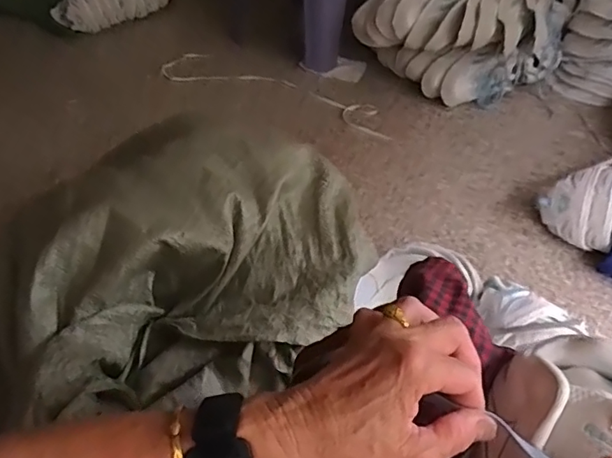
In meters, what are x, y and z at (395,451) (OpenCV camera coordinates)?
(0.047, 0.119, 0.267)

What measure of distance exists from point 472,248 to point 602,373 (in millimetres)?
727

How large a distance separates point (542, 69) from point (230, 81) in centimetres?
82.9

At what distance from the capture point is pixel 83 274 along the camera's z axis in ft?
2.109

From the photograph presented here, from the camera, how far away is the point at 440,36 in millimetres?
1271

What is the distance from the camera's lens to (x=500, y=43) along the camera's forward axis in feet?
4.206

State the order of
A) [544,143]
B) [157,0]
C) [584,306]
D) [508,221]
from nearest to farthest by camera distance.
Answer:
[584,306]
[508,221]
[544,143]
[157,0]

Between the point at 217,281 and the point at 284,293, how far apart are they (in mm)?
98

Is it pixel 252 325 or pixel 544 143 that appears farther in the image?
pixel 544 143

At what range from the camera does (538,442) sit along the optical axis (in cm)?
30.1

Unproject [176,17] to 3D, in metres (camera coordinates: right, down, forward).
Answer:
(-0.484, -0.779, 1.891)

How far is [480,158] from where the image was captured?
4.135ft

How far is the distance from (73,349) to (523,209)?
37.78 inches

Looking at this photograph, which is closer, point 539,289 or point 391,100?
point 539,289

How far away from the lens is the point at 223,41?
152.6cm

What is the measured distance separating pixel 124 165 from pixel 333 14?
0.894 meters

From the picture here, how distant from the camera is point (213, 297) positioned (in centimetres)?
73.7

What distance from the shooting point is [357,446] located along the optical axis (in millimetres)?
265

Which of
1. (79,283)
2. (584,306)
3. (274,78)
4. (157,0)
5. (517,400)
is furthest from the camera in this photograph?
(157,0)

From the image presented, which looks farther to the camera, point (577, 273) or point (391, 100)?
point (391, 100)

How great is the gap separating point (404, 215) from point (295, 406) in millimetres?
869

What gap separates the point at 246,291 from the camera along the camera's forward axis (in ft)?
2.440

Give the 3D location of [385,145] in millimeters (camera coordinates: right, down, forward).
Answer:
(190, -202, 1289)
